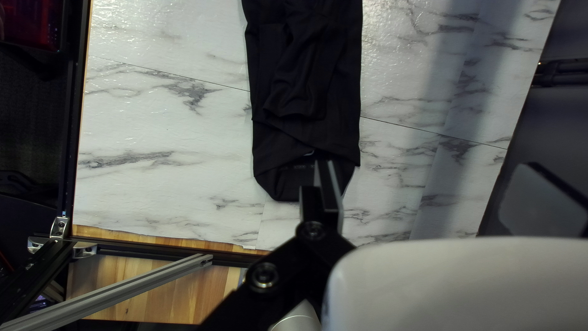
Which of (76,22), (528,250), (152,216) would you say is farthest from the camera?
(152,216)

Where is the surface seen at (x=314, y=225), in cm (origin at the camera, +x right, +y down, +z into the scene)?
(1.0, 1.9, 10.8)

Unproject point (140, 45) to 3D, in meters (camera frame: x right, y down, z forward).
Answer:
(-0.217, -0.183, 0.484)

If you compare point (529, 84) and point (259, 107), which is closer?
point (259, 107)

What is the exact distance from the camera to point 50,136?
120.8 centimetres

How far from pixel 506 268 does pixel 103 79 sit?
0.547 metres

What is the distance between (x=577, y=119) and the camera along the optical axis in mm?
552

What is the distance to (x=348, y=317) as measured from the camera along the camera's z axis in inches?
2.57

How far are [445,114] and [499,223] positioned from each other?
0.269 meters

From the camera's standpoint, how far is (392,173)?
614 millimetres

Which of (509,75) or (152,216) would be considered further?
(509,75)

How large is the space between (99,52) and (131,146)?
14.5 centimetres

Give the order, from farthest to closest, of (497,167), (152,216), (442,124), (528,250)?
(497,167) > (442,124) > (152,216) > (528,250)

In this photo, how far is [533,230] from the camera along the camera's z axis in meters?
0.130

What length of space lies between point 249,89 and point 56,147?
1062 millimetres

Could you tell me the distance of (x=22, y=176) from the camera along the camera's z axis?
1.163m

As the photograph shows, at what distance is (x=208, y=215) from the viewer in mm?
566

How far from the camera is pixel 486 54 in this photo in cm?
59.2

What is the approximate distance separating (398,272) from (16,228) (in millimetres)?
849

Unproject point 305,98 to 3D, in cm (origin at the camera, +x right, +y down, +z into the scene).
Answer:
(3.2, -10.8, 50.4)

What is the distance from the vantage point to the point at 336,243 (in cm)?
10.0

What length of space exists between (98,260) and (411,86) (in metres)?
0.628

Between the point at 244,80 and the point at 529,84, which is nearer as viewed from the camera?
the point at 244,80
